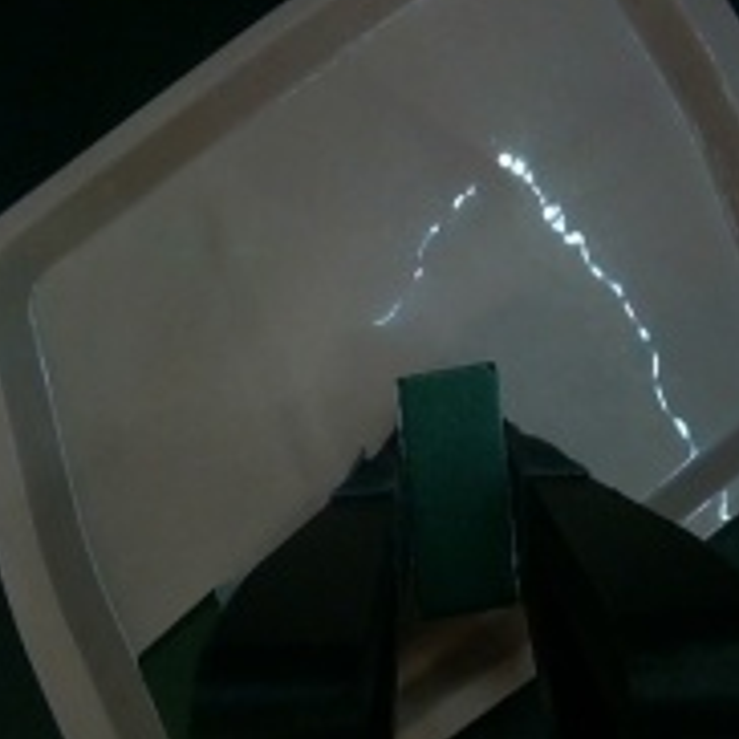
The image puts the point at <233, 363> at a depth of 17.7 cm.
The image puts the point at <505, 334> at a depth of 16.8 cm.
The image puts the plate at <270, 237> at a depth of 18.1 cm.
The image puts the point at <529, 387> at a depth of 16.5 cm.
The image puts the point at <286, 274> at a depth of 17.8 cm.
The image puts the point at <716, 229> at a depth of 16.3 cm.
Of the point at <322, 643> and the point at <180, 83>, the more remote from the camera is the point at <180, 83>.
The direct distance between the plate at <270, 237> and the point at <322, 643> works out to 12.0 cm.
